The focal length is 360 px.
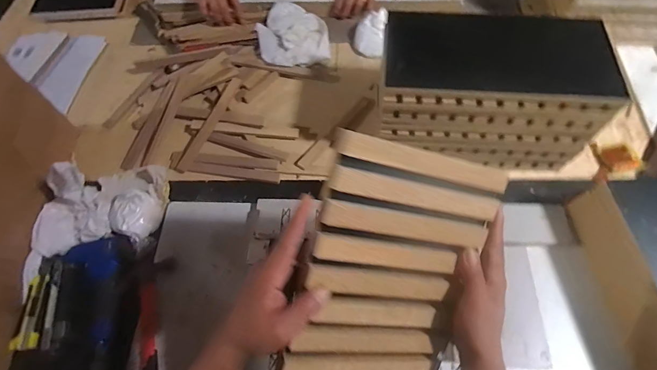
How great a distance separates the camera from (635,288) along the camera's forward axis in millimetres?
537

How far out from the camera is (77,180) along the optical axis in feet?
2.040

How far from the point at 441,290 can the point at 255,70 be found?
2.144 ft

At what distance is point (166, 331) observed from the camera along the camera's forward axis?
0.586 meters

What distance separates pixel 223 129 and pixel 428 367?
57.5 cm

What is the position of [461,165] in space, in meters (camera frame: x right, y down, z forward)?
(0.128, -0.018, 0.347)

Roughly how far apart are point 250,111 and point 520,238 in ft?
1.990

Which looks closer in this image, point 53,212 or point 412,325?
point 412,325

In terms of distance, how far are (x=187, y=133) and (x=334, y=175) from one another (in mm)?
575

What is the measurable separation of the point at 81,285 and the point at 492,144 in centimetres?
75.9

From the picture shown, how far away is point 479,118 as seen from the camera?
608 mm

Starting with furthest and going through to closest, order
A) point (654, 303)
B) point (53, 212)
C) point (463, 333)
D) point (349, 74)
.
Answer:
point (349, 74) > point (53, 212) > point (654, 303) > point (463, 333)

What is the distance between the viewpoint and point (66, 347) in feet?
1.895

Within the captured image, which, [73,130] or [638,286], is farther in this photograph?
[73,130]

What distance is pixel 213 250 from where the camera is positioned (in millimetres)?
647

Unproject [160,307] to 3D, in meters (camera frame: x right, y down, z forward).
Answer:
(-0.282, 0.205, 0.599)

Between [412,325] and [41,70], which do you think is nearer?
[412,325]

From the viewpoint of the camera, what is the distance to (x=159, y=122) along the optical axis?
2.491ft

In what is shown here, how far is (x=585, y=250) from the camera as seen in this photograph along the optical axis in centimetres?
61.8

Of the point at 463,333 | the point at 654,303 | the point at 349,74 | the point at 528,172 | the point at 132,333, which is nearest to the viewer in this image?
the point at 463,333

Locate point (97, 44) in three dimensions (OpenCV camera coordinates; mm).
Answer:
(-621, -378, 951)

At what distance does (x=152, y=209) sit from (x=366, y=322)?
18.75 inches

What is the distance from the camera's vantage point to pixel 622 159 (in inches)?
28.48
